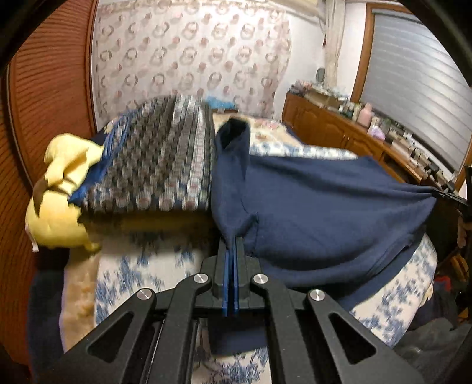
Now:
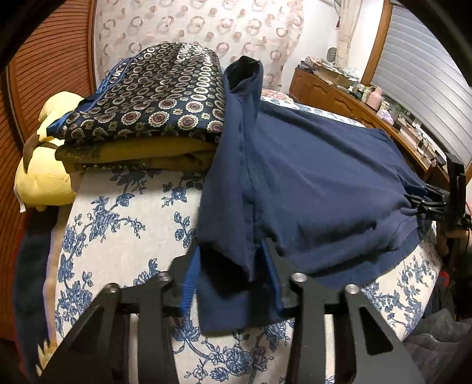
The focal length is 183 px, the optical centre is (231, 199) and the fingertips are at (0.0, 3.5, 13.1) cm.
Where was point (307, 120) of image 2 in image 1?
[295, 165]
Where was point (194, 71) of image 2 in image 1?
[190, 138]
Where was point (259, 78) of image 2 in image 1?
[246, 135]
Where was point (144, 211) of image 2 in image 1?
[161, 271]
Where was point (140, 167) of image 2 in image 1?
[153, 232]
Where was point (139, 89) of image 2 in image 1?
[142, 158]
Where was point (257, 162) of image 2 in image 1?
[249, 220]
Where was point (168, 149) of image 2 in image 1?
[175, 223]
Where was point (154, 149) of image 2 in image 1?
[164, 224]
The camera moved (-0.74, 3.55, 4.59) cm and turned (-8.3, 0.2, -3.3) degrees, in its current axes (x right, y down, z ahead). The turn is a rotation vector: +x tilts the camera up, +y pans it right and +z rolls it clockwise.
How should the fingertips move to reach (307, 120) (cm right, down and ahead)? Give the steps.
In image 1: (295, 165)
Lens distortion: too large to triangulate
Depth by eye ≈ 26.5 cm
Right of the camera ≈ 12.6 cm
Down from the camera ≈ -13.1 cm
Offset = (right, down, depth) - fingertips = (12.6, -13.1, 26.5) - (0.0, 3.5, 13.1) = (12.6, -16.6, 13.4) cm
Between the fingers? no
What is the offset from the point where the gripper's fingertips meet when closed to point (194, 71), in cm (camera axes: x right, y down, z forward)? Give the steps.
In image 1: (190, 138)
Lens distortion: too large to triangulate
Depth by eye ≈ 19.2 cm
Right of the camera ≈ -4.8 cm
Down from the camera ≈ -16.7 cm
Offset = (right, down, depth) - fingertips = (-4.8, -16.7, 19.2) - (0.0, 3.5, 13.1) = (-4.8, -20.2, 6.1) cm
Between the fingers? no
